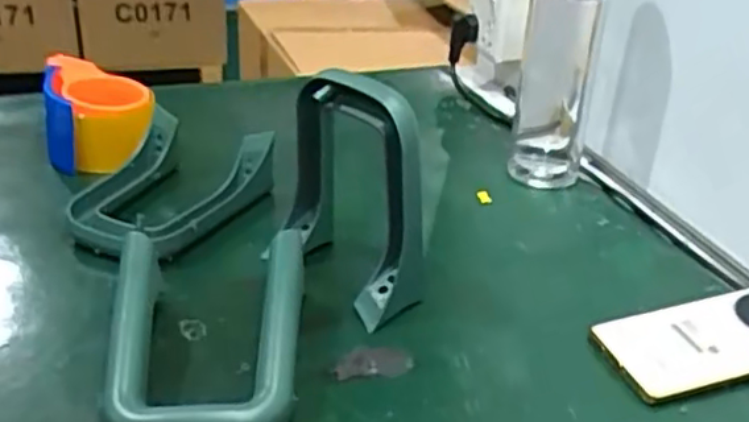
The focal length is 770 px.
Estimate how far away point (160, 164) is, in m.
0.632
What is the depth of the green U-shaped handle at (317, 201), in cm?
56.8
